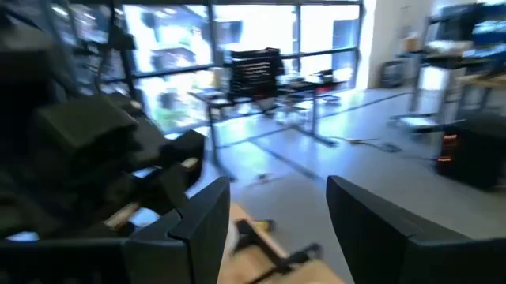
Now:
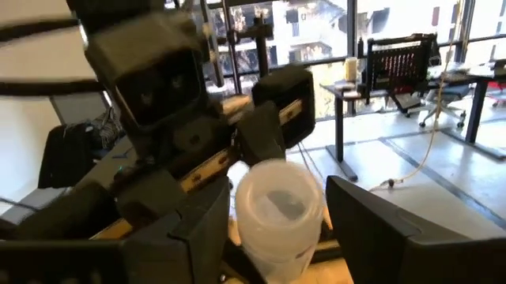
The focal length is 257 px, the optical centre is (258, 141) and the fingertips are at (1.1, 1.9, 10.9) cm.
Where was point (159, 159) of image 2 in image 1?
[82, 211]
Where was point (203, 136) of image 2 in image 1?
[124, 190]
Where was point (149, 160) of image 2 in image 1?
[72, 213]
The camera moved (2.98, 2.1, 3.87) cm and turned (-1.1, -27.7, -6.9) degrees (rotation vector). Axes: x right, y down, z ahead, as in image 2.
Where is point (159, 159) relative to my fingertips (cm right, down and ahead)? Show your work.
In image 1: (82, 211)
Lens distortion: small
Corrected for the turn = (82, 211) rotated by (1.1, 27.7, 6.9) degrees = (223, 183)
Parallax in x = 223 - 159 = 64 px
Pixels from centre = 223 - 258 = -35 px
Depth = (focal length * move right - pixels from centre * move ahead) / parallax = (257 * 2.98 - (-35) * 3.87) / 64 = (765.86 - (-135.45)) / 64 = 901.31 / 64 = 14.1 cm
Right of the camera = (x - centre x) * depth / focal length = (159 - 258) * 14.1 / 257 = -5.4 cm
Down from the camera = (y - centre y) * depth / focal length = (159 - 141) * 14.1 / 257 = 1.0 cm
From the fingertips = (right, down, depth) - fingertips = (-5.4, 1.0, 14.1) - (1.1, 1.9, 10.9) = (-6.5, -0.9, 3.2) cm
If I closed now, would that point be between the fingertips? no
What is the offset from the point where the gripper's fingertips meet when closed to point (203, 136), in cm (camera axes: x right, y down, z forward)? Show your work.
In image 1: (124, 190)
Lens distortion: small
Corrected for the turn = (124, 190) rotated by (1.1, 27.7, 6.9) degrees = (255, 172)
Parallax in x = 255 - 203 = 52 px
Pixels from centre = 255 - 258 = -3 px
Depth = (focal length * move right - pixels from centre * move ahead) / parallax = (257 * 2.98 - (-3) * 3.87) / 52 = (765.86 - (-11.61)) / 52 = 777.47 / 52 = 15.0 cm
Right of the camera = (x - centre x) * depth / focal length = (203 - 258) * 15.0 / 257 = -3.2 cm
Down from the camera = (y - centre y) * depth / focal length = (136 - 141) * 15.0 / 257 = -0.3 cm
From the fingertips = (right, down, depth) - fingertips = (-3.2, -0.3, 15.0) - (1.1, 1.9, 10.9) = (-4.3, -2.2, 4.1) cm
If I closed now, would that point be between the fingertips? no
